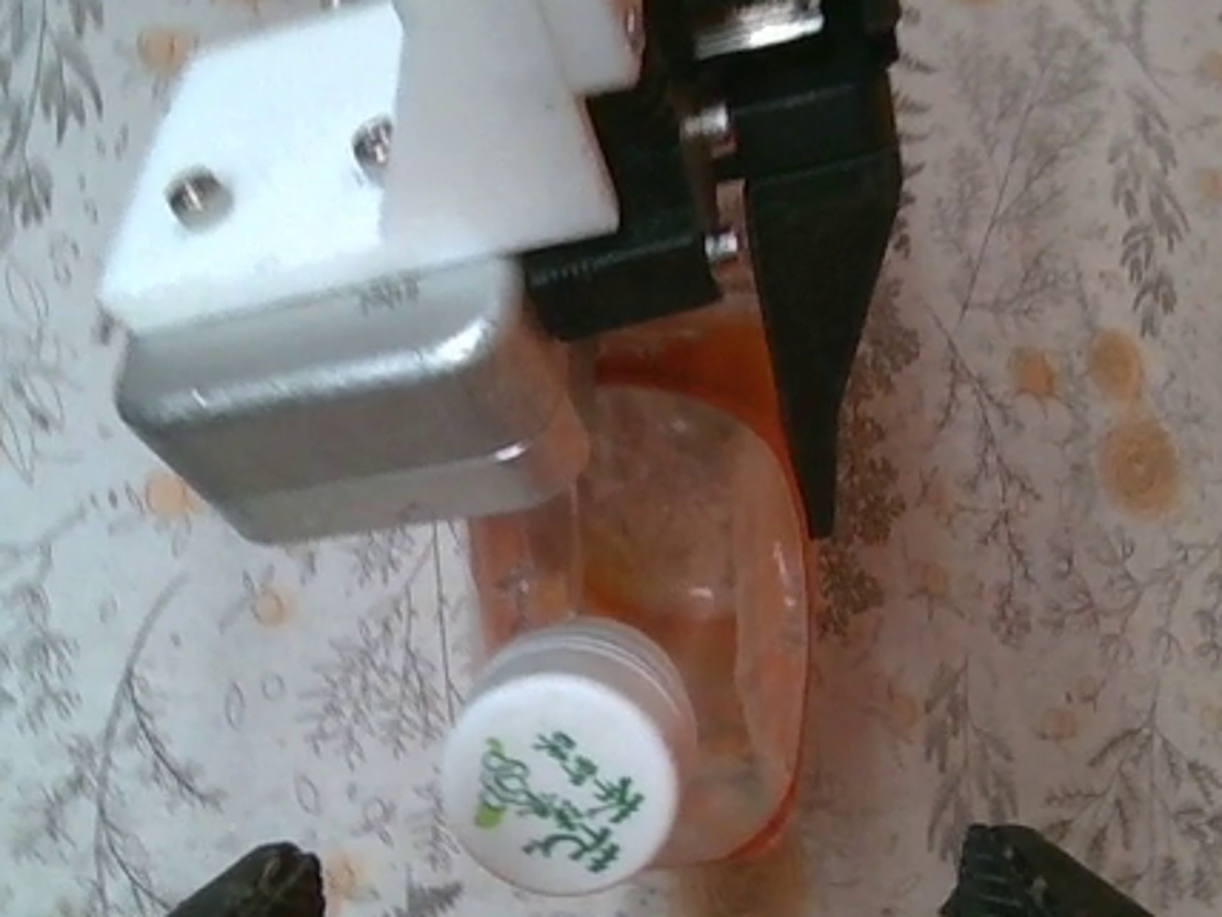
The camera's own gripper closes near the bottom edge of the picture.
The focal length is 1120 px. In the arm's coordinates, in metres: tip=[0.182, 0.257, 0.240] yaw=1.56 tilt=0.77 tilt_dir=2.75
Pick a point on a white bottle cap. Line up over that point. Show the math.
White bottle cap: pixel (561, 789)
Where the gripper would land: (532, 855)
Error right in the picture ≈ 0.003 m
Error up in the picture ≈ 0.008 m
Picture right, in the arm's axes = (cos(yaw), sin(yaw)) = (cos(1.56), sin(1.56)) = (0.011, 1.000)
Picture up, in the arm's axes = (-sin(yaw), cos(yaw)) = (-1.000, 0.011)
Move = error right × picture right + error up × picture up = 0.003 × (0.011, 1.000) + 0.008 × (-1.000, 0.011) = (-0.008, 0.003) m
Target = tip + move = (0.182, 0.257) + (-0.008, 0.003) = (0.174, 0.260) m
Distance to move = √((-0.008)² + 0.003²) = 0.009 m
Lined up before the move (within 0.02 m)? 0.009 < 0.02, so yes
